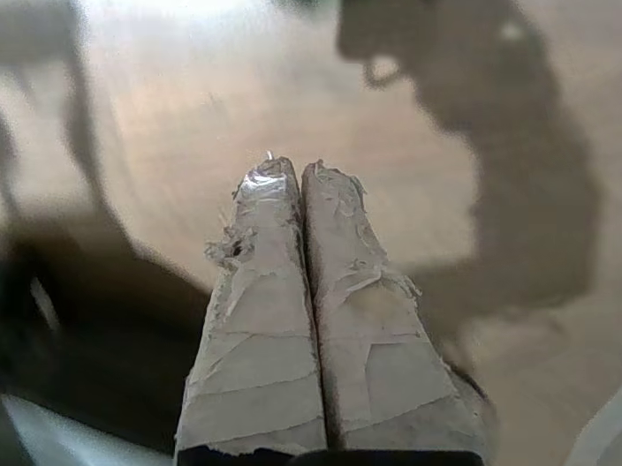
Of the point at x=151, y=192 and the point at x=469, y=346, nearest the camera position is the point at x=151, y=192.
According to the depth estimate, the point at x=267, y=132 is 557 mm from the camera.
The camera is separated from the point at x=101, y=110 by 538 mm.
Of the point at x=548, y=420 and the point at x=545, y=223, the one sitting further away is the point at x=548, y=420.
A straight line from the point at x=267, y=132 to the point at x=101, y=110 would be 165 mm long.
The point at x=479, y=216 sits 618 mm from the camera.
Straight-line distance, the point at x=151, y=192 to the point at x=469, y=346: 418 mm.
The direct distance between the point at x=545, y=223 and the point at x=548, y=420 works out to 308 mm.
